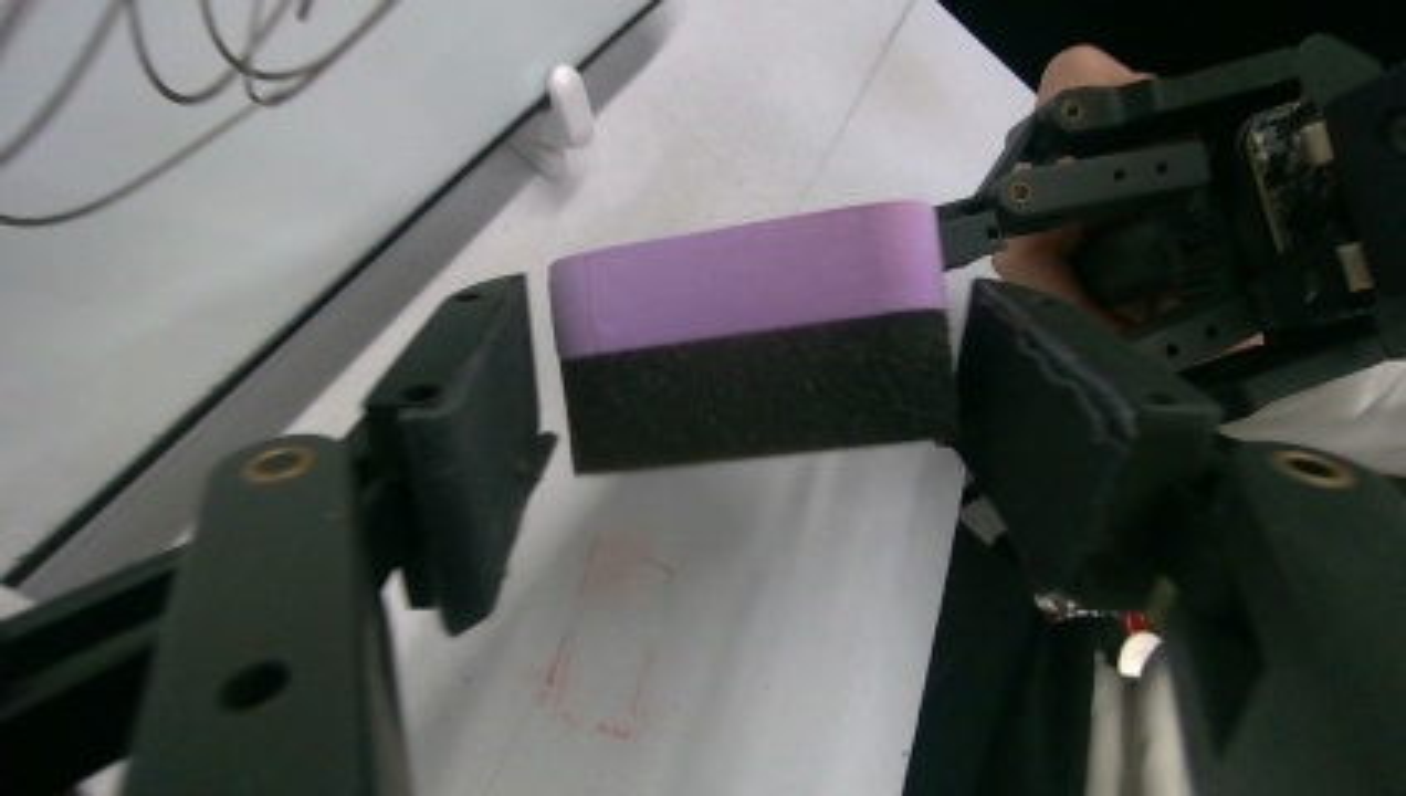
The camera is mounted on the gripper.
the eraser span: 2 inches
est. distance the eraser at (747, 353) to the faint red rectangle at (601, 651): 4 inches
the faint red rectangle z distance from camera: 7 inches
